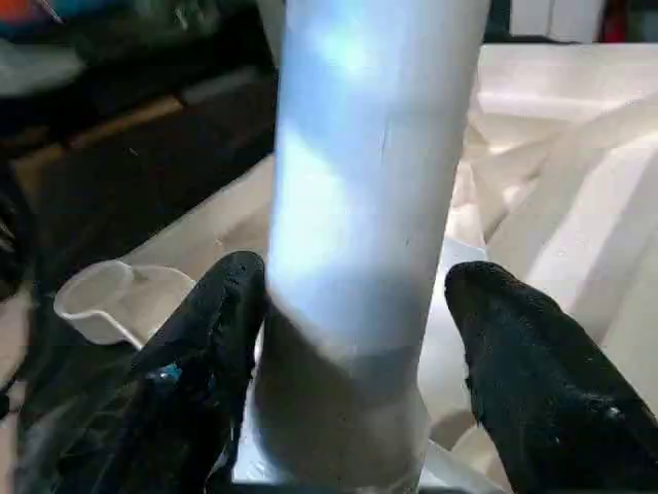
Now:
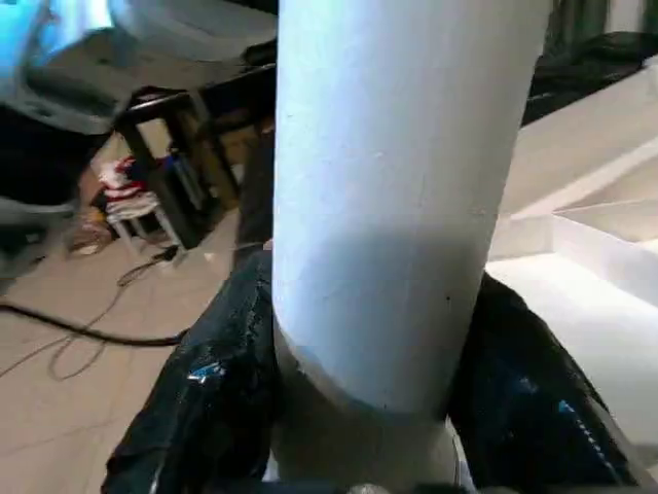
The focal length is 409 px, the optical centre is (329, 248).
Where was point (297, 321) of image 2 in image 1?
moved
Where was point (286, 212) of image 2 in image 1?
moved
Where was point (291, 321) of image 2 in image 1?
moved
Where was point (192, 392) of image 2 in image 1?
on the gripper
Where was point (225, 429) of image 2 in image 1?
on the gripper
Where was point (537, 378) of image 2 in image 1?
on the gripper
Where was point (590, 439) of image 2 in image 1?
on the gripper
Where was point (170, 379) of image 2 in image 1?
on the gripper
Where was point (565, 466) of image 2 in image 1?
on the gripper
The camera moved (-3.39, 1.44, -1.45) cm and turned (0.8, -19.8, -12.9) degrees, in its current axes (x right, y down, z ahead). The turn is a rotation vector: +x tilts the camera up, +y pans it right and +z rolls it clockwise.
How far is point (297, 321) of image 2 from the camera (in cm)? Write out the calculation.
In image 1: it moved, so can't triangulate
Estimated depth ≈ 7.2 cm
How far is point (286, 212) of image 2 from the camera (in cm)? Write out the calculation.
In image 1: it moved, so can't triangulate
Estimated depth ≈ 6.8 cm
